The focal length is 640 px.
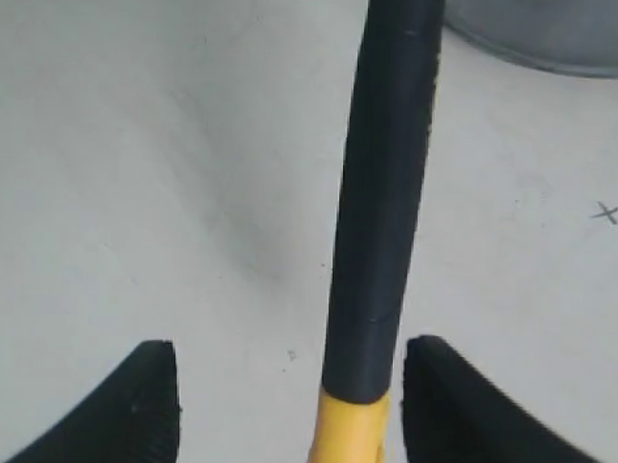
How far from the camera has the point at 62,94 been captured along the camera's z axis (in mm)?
361

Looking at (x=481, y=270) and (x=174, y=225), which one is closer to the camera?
(x=481, y=270)

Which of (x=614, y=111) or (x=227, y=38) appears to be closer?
(x=614, y=111)

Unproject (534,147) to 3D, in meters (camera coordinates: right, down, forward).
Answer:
(0.091, -0.034, 0.263)

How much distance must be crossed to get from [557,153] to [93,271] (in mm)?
223

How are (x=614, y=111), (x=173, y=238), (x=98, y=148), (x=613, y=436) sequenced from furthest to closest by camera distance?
(x=98, y=148), (x=173, y=238), (x=614, y=111), (x=613, y=436)

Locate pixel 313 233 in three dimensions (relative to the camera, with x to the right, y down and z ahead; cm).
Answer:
(0.2, 0.1, 28.8)

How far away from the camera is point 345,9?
12.17 inches

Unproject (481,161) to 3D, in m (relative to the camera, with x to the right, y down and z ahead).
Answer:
(0.071, -0.029, 0.270)

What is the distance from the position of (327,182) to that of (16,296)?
179 millimetres

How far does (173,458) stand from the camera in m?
0.116

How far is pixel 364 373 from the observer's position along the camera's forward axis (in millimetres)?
147

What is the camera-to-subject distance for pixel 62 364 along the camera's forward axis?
31.9cm

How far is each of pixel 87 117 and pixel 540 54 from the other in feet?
0.763

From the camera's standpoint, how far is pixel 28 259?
341 mm

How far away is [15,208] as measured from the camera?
1.157ft

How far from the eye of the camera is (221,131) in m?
0.318

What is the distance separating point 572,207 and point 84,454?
220 mm

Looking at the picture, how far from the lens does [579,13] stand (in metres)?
0.265

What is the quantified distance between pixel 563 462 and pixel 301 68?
256 mm

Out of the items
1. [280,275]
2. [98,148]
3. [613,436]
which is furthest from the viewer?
[98,148]

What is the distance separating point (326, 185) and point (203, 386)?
0.347 ft

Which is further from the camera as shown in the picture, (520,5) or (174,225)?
(174,225)
